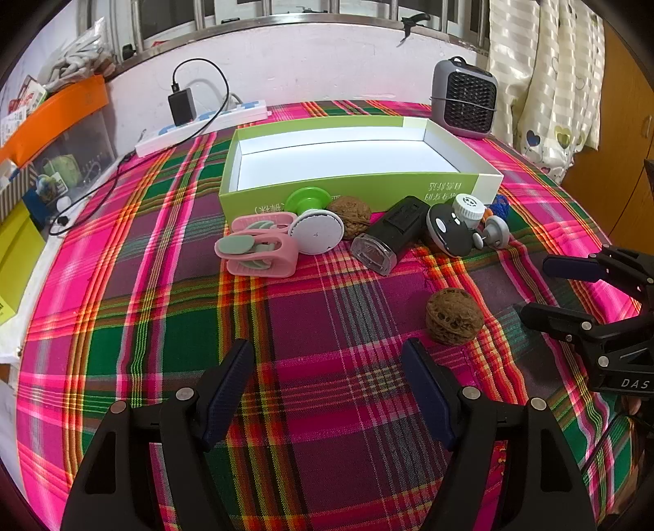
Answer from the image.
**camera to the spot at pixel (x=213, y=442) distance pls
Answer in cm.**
Close to 6.0 cm.

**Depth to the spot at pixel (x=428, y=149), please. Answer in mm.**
About 270 mm.

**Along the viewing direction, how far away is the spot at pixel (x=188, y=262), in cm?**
Somewhere near 16.0 cm.

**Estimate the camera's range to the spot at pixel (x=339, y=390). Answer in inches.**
That's 4.3 in.

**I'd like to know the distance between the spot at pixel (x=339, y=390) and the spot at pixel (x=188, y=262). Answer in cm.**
Best guess: 13.2 cm.

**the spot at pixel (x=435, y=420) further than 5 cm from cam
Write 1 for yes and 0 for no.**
1

